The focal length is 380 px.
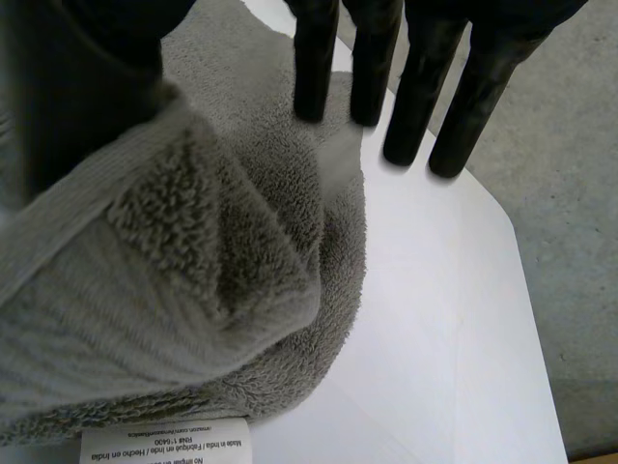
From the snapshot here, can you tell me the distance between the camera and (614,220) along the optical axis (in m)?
0.590

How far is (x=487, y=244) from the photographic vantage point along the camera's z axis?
446 mm

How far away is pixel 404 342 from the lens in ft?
0.741

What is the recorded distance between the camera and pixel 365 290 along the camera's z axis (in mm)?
229

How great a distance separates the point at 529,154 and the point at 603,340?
0.388 m

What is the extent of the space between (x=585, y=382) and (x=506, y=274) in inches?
19.93

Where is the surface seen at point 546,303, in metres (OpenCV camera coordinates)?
(0.442, 0.136, 0.693)

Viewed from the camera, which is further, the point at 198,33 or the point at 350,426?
the point at 198,33

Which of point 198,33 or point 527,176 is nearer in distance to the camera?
point 198,33

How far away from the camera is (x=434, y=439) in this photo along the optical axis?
0.198m

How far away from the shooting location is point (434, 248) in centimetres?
32.9

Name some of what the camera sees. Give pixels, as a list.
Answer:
- white care label [164, 447]
- towel [192, 291]

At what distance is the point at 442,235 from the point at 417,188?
0.060m

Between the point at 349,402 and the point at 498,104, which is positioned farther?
the point at 498,104

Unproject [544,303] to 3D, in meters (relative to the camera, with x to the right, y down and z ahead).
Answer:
(0.439, 0.137, 0.694)

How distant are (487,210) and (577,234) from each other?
0.205 metres

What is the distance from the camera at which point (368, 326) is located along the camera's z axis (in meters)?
0.213

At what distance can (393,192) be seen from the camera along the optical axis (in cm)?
33.8
